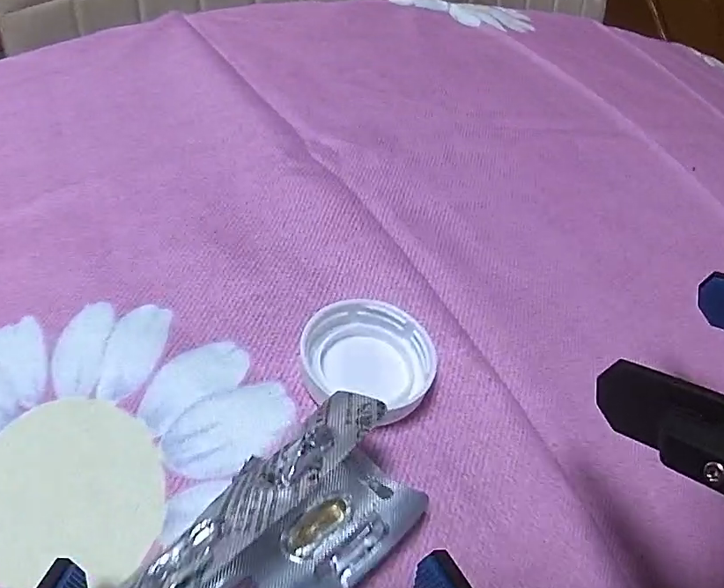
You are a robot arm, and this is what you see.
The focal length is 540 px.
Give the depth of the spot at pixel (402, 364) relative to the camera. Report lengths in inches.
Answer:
6.3 inches.
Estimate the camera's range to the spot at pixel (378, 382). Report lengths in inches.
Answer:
6.2 inches.
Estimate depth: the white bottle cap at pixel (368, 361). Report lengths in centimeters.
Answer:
16.1 centimeters.
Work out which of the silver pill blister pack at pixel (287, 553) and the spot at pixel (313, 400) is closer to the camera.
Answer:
The silver pill blister pack at pixel (287, 553).
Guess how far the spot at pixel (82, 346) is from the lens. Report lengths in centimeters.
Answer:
15.3 centimeters.
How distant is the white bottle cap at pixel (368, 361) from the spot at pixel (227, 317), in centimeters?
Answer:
4.7 centimeters.
